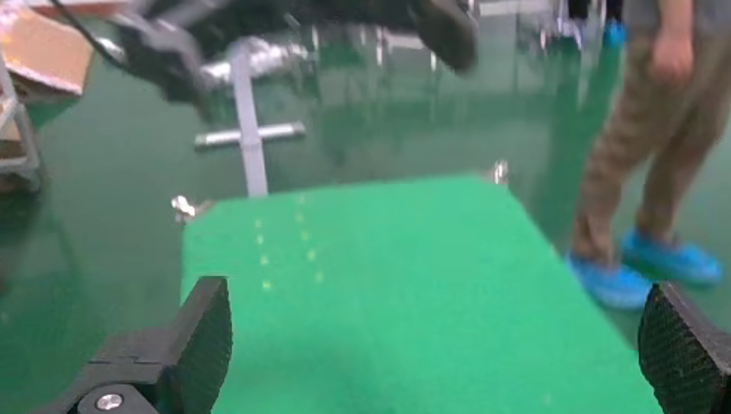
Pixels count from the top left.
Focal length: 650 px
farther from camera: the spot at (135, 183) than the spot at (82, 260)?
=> Yes.
